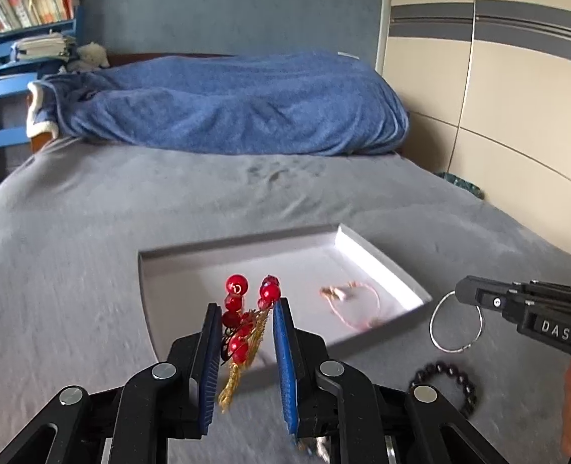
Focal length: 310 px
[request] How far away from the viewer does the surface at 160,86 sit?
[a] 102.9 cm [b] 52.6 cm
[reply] [a]
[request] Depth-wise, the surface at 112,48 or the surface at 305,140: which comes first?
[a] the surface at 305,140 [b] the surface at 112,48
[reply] [a]
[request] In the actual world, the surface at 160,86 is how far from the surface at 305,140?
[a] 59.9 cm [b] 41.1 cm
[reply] [a]
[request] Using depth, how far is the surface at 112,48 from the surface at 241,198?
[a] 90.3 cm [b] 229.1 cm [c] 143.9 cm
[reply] [c]
